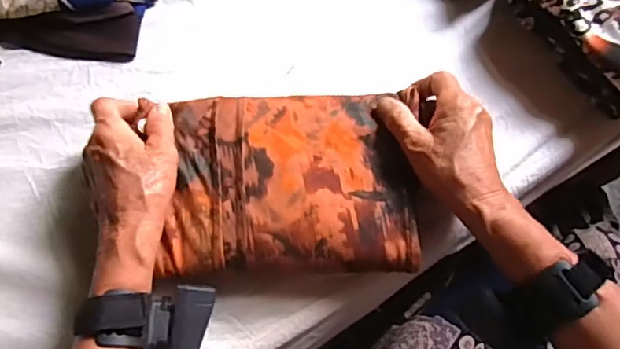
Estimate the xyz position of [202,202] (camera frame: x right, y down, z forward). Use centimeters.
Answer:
(-8.4, 2.2, 42.3)

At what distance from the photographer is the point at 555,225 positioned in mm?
720

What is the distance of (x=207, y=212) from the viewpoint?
1.377 ft

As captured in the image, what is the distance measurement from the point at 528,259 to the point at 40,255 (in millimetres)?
385

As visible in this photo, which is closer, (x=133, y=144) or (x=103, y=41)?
(x=133, y=144)

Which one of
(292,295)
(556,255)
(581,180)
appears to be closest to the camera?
(556,255)

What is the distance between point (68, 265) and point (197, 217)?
125 millimetres

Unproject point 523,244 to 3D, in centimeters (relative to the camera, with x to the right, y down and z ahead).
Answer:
(14.8, 4.8, 37.7)

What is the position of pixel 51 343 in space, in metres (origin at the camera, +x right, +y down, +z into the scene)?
(-0.206, 0.135, 0.432)

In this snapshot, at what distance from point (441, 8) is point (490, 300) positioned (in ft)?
0.916

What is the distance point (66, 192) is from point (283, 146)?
196 millimetres

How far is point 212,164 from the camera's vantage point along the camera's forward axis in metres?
0.428

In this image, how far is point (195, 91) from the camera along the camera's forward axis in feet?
1.624

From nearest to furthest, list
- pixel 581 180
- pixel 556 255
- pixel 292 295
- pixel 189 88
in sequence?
pixel 556 255, pixel 292 295, pixel 189 88, pixel 581 180

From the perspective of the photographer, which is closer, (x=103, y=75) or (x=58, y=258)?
(x=58, y=258)

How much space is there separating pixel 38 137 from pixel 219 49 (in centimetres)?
18.0

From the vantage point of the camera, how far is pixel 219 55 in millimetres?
511

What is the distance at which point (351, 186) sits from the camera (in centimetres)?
42.5

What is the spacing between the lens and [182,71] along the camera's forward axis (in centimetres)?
50.4

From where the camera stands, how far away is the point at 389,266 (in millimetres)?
408

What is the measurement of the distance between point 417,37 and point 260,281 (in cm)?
26.4

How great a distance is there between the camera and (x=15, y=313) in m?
0.436
